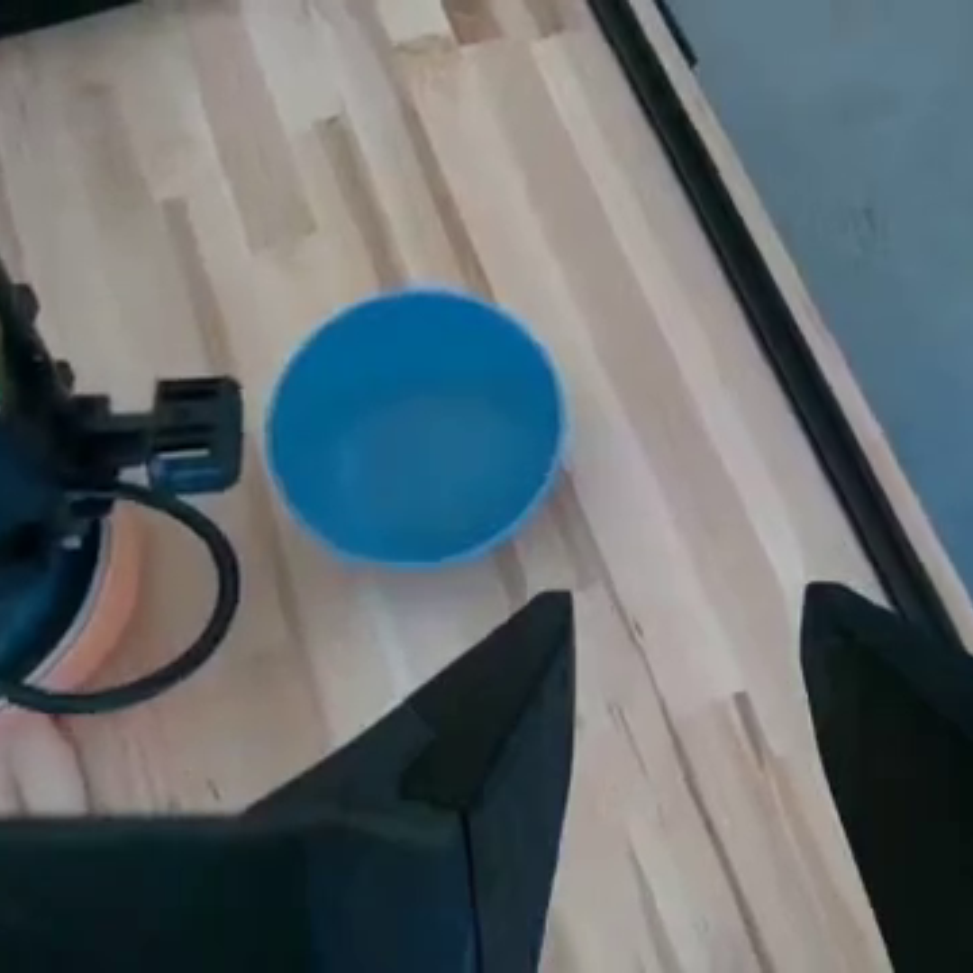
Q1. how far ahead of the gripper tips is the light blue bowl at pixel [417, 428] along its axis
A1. 15.3 inches.

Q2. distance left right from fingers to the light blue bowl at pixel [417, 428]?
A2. Left: 4.8 inches.

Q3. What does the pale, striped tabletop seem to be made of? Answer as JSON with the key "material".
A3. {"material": "wood"}

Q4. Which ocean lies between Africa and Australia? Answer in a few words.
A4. The Indian Ocean

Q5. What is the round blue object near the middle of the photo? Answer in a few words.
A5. A bowl

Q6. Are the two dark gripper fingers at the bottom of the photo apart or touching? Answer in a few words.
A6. Apart

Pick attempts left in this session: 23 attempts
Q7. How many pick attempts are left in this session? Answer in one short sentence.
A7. There are 23 pick attempts left.

